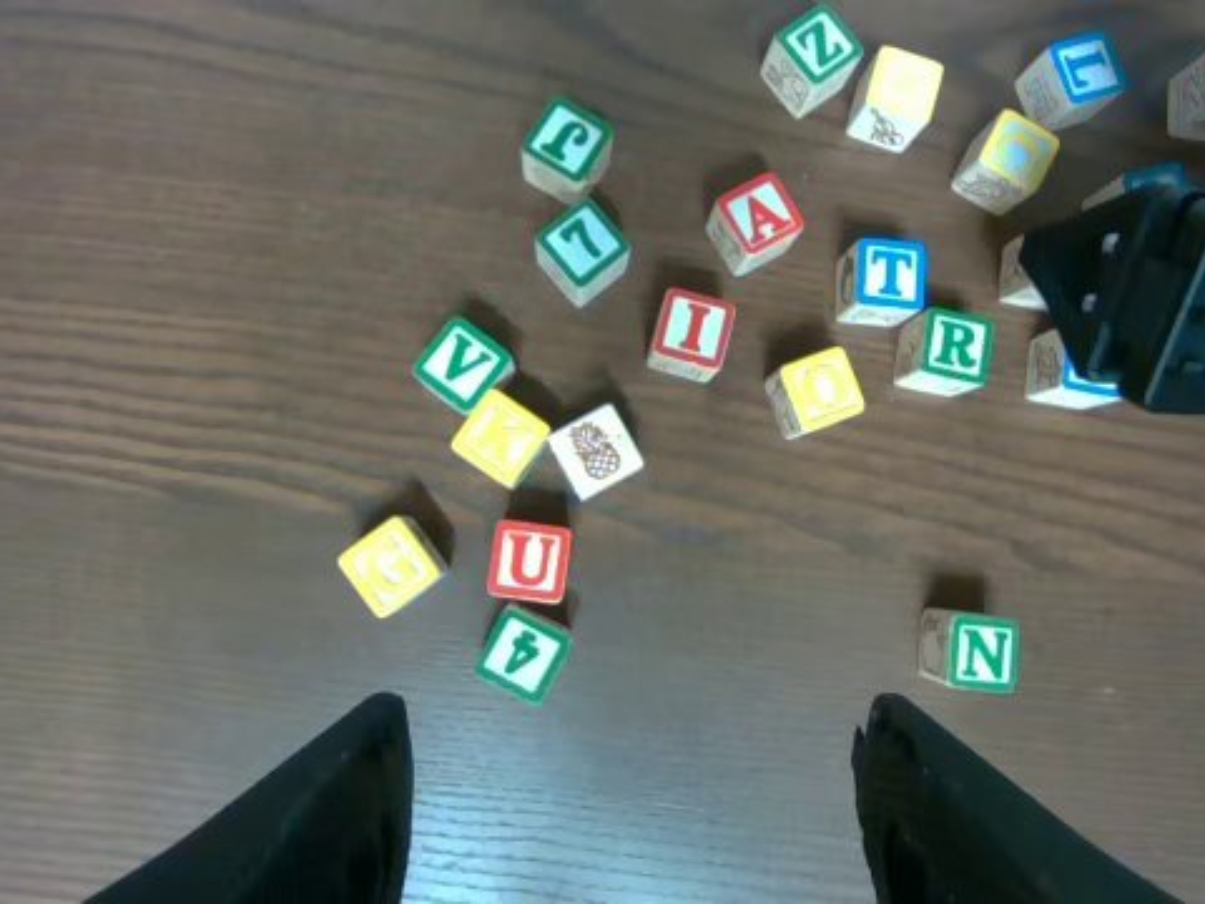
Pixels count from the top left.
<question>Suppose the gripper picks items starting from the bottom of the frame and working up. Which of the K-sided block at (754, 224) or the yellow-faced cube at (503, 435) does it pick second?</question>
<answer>the K-sided block</answer>
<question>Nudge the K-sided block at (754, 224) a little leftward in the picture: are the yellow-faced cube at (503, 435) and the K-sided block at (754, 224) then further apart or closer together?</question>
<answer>closer together</answer>
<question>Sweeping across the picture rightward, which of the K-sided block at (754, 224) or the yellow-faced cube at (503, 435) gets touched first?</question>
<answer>the yellow-faced cube</answer>
